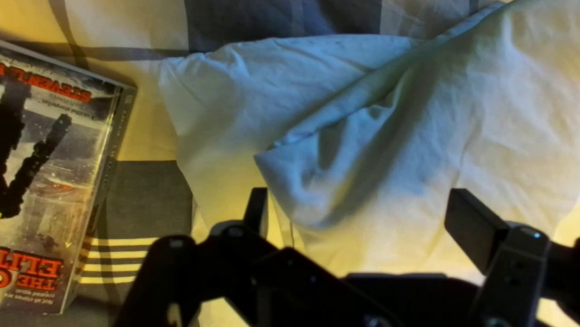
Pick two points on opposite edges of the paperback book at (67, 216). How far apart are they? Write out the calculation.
True size ≈ 17.2 cm
Endpoints: (67, 63), (67, 306)
Size in the image = 306 - 63 = 243 px
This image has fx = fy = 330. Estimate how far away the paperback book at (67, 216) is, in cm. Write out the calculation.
Distance from the camera = focal length * true size / size in the image = 330 * 17.2 / 243 = 23.4 cm
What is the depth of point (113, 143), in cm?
23.3
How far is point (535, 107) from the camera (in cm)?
19.4
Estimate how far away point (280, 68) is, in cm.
20.3
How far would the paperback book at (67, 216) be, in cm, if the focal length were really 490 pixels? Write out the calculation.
Distance from the camera = focal length * true size / size in the image = 490 * 17.2 / 243 = 34.7 cm
